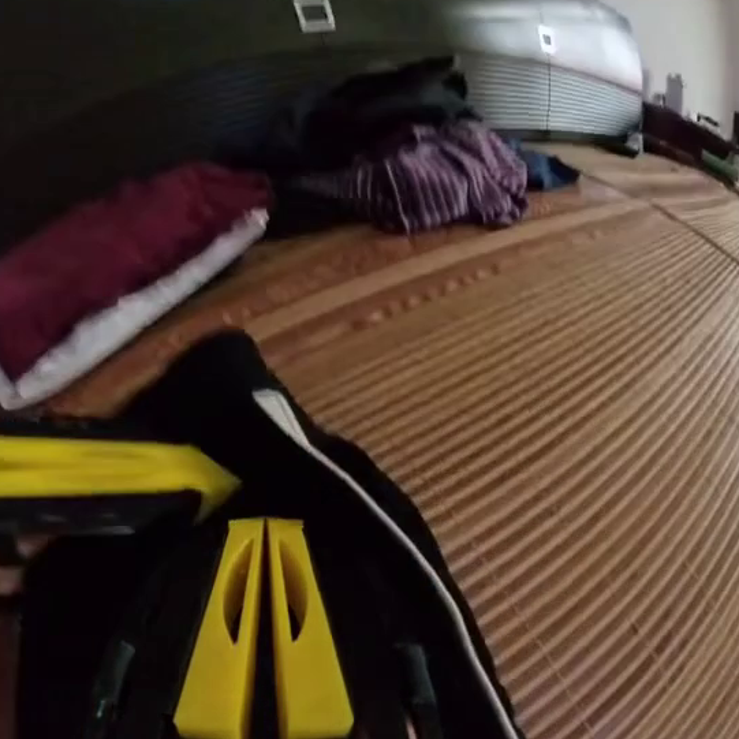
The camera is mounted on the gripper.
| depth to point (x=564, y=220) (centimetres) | 60 |
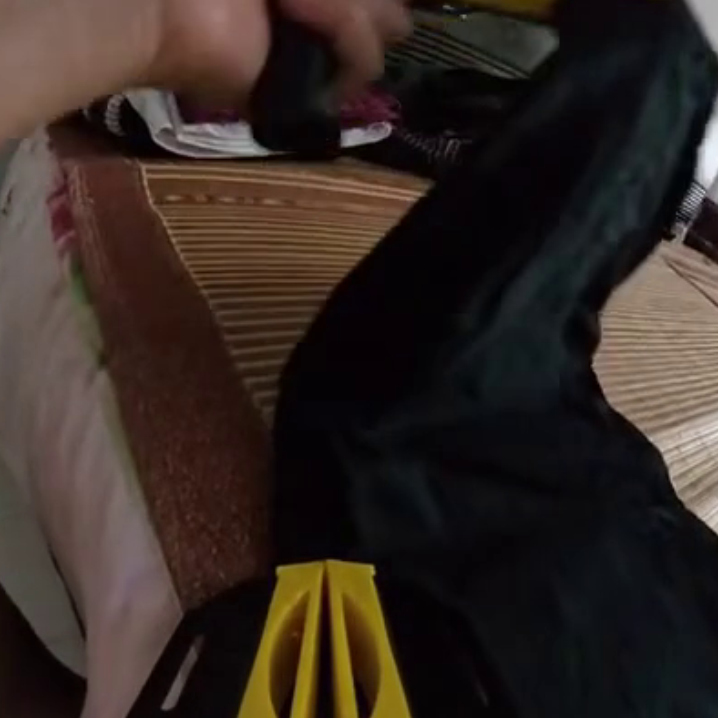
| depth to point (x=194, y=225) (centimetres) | 46 |
